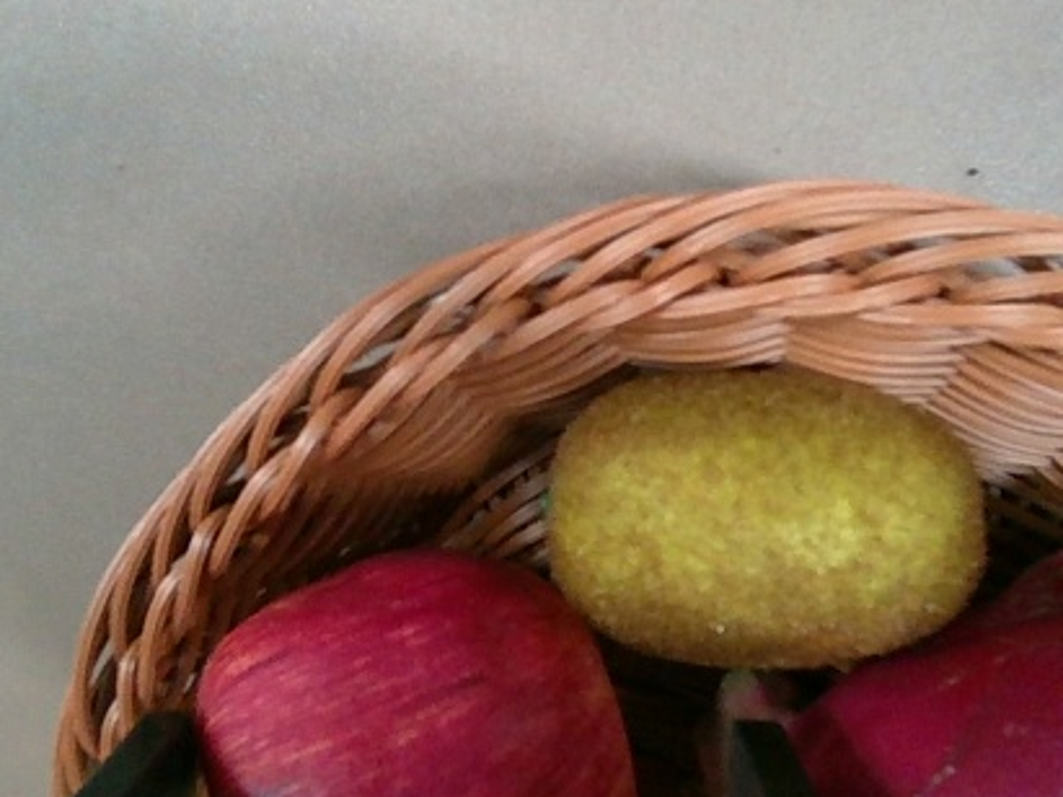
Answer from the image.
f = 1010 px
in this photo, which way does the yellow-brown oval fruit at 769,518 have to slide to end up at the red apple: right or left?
left
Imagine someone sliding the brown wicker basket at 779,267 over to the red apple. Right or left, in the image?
left
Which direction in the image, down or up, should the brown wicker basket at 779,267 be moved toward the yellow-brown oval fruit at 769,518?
down
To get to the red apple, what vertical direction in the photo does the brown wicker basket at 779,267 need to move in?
down
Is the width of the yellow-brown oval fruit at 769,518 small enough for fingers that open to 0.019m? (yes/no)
no
